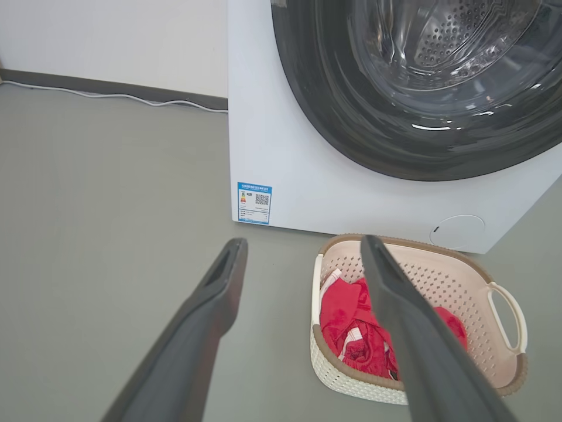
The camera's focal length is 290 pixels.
Give the depth of the basket located at (456, 286) relative to the camera.
The range from the camera to the basket located at (456, 286) is 0.481 metres.

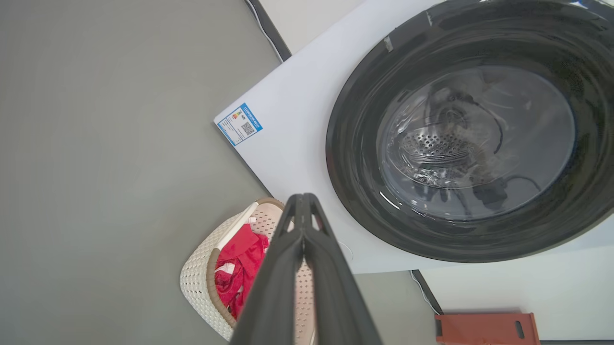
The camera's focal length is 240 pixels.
Give the depth of the point at (181, 196) relative to the camera.
The range from the camera to the point at (181, 196) is 0.484 metres.

